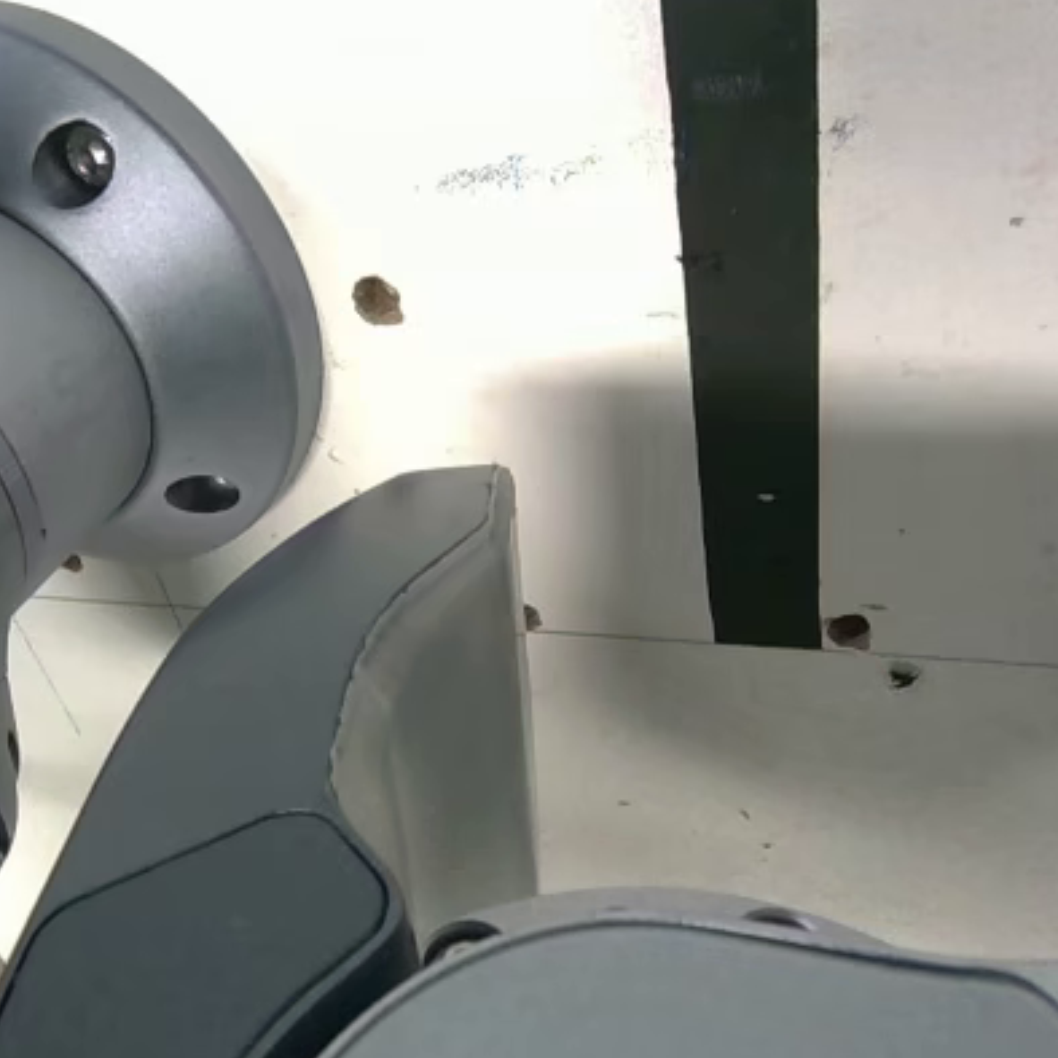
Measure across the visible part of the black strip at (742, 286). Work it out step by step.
True size ≈ 1.9 cm
Edge pixels: (686, 288), (818, 285)
Apparent size = √((818 - 686)² + (288 - 285)²) = 132 px
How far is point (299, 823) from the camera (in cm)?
7.4
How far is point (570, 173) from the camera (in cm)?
15.5
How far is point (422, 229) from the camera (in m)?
0.167
